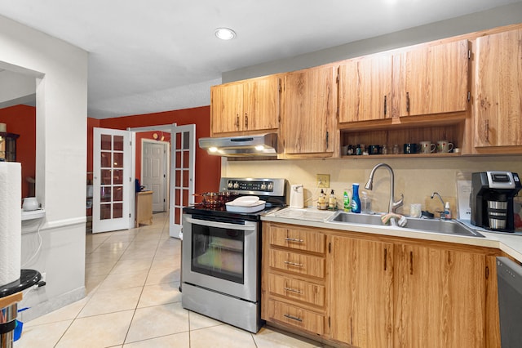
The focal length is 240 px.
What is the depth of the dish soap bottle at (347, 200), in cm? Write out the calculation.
Endpoints: (346, 189), (347, 211)
Real size ≈ 20.6 cm
Size in the image = sqrt((347 - 346)^2 + (211 - 189)^2) = 22 px
Distance from the camera = focal length * real size / size in the image = 240 * 20.6 / 22 = 224.7 cm
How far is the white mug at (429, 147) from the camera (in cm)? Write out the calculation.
Endpoints: (419, 147), (436, 147)
Real size ≈ 13.8 cm
Size in the image = 436 - 419 = 17 px
Distance from the camera = focal length * real size / size in the image = 240 * 13.8 / 17 = 194.8 cm
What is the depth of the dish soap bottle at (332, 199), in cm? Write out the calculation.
Endpoints: (333, 189), (332, 210)
Real size ≈ 19.2 cm
Size in the image = sqrt((333 - 332)^2 + (210 - 189)^2) = 21 px
Distance from the camera = focal length * real size / size in the image = 240 * 19.2 / 21 = 219.4 cm
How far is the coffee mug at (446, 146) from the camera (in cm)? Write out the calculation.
Endpoints: (437, 146), (453, 146)
Real size ≈ 13.0 cm
Size in the image = 453 - 437 = 16 px
Distance from the camera = focal length * real size / size in the image = 240 * 13.0 / 16 = 195.0 cm
